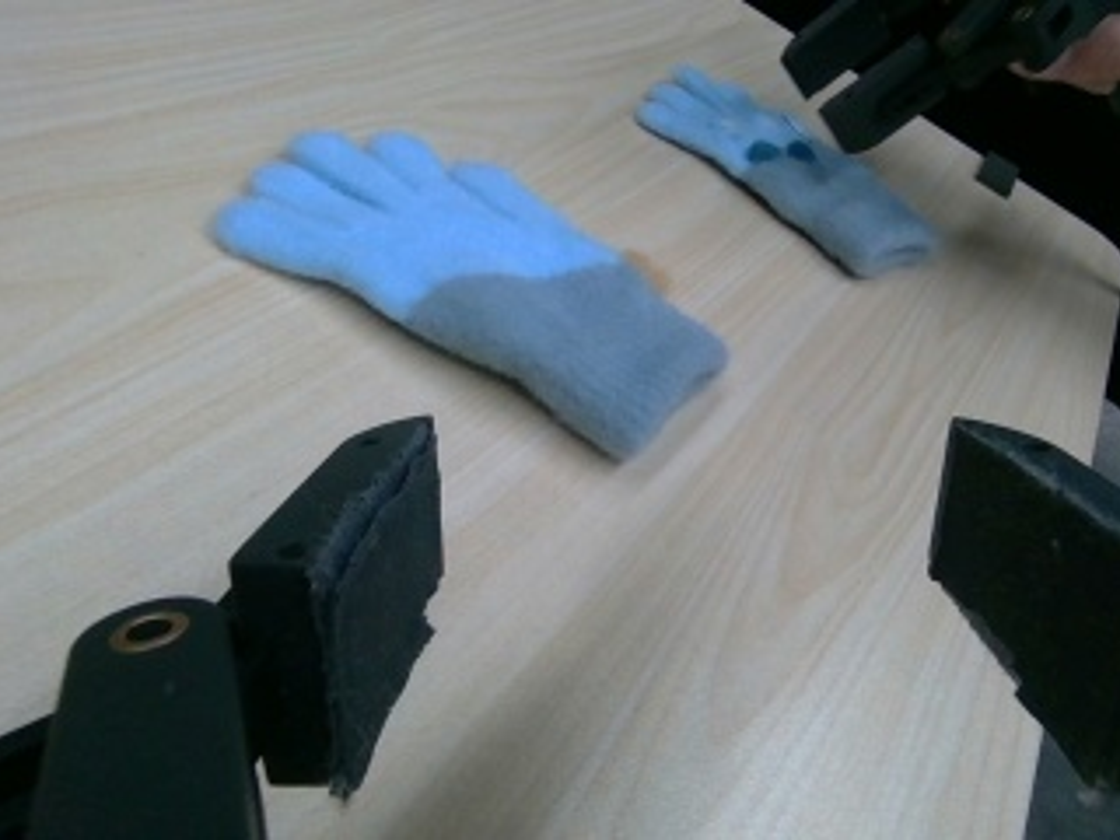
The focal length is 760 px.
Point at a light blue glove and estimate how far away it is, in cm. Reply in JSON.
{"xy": [820, 187], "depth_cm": 29.8}
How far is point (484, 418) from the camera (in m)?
0.184
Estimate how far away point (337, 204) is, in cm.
20.5
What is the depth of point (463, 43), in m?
0.302
